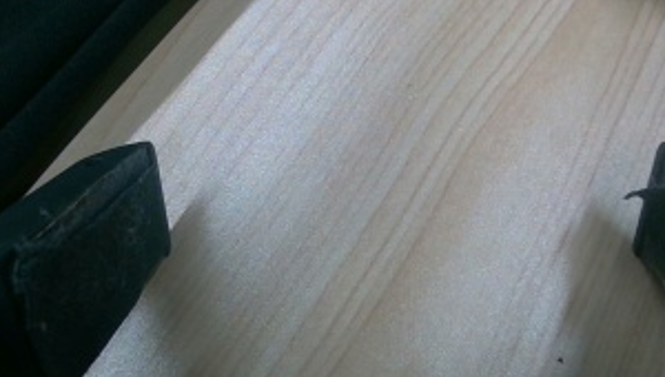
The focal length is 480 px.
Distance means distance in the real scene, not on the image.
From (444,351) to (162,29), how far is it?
0.317 feet

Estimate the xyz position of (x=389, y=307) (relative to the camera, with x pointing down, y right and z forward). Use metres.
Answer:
(0.023, 0.011, 0.092)

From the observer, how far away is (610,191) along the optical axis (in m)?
0.097

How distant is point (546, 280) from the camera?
0.092 metres

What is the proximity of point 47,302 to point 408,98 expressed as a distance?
0.254 ft

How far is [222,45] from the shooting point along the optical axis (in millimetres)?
115

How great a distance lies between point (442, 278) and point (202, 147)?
5.7 cm

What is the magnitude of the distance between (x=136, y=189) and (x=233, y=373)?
0.038 metres

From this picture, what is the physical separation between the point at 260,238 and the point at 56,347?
1.67 inches

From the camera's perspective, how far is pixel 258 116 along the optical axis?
0.108 m

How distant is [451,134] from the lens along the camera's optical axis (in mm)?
104

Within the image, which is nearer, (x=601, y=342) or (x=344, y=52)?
(x=601, y=342)

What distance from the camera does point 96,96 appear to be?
4.44 inches

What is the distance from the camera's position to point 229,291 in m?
0.095

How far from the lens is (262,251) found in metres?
0.098

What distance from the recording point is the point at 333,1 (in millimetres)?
118

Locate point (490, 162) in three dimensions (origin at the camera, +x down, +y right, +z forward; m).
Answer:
(-0.005, 0.034, 0.101)

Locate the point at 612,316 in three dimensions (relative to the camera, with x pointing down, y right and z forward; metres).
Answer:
(0.024, 0.054, 0.089)

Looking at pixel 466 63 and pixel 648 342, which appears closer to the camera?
pixel 648 342
